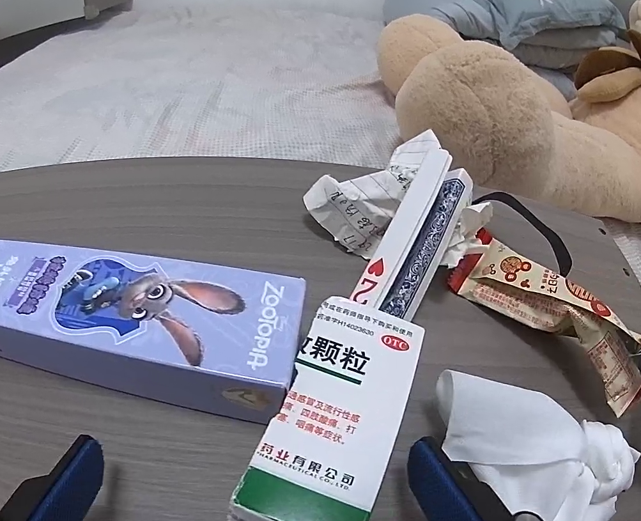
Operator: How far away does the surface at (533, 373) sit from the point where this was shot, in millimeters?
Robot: About 165 millimeters.
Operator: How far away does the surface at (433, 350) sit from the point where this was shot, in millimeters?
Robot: About 165 millimeters.
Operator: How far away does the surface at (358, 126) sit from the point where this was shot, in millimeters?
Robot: About 551 millimeters.
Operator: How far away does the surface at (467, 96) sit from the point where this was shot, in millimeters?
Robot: About 336 millimeters.
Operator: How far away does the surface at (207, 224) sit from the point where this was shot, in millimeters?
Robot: About 202 millimeters.
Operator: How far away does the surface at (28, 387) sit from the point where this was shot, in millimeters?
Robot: About 120 millimeters.
